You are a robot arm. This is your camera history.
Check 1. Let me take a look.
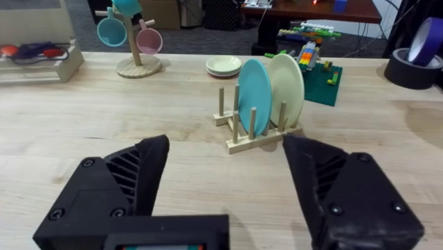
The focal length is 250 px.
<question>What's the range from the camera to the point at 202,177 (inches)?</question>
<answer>The point at 202,177 sits about 13.8in away.</answer>
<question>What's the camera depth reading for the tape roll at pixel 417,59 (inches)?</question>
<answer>About 19.3in.</answer>
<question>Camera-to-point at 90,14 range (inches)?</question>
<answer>Around 117.9in.</answer>
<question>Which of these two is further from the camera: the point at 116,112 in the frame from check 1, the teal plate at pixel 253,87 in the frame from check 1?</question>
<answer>The point at 116,112 in the frame from check 1 is farther.</answer>
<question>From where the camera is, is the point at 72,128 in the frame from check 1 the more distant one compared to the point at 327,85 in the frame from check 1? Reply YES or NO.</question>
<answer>NO</answer>
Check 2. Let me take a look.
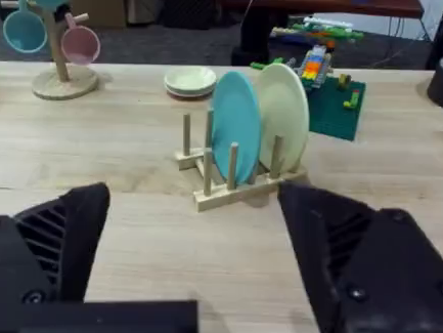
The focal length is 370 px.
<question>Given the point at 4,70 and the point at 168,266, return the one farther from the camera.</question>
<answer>The point at 4,70, it's more distant.</answer>
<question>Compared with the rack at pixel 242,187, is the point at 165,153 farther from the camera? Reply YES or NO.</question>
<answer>YES</answer>
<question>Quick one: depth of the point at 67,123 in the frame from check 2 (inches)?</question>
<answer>The camera is 19.5in from the point at 67,123 in the frame from check 2.</answer>
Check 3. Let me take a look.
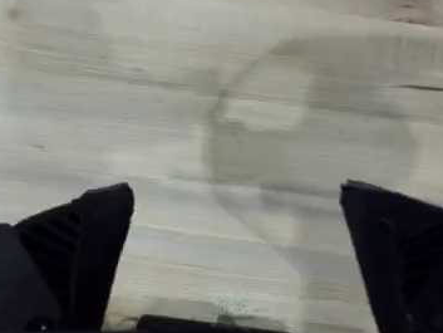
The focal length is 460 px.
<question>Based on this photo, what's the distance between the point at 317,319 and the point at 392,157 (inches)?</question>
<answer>About 7.5in.</answer>
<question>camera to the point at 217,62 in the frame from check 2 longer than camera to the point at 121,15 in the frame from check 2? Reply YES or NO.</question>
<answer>NO</answer>
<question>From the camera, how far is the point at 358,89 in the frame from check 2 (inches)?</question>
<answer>Estimated at 22.9in.</answer>
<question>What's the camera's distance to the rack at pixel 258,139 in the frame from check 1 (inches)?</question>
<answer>Approximately 15.2in.</answer>
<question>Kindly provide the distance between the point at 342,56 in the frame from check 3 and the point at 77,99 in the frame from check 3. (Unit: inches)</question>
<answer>Looks like 10.4in.</answer>
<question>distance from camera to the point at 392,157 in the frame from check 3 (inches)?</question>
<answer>Roughly 17.9in from the viewpoint.</answer>
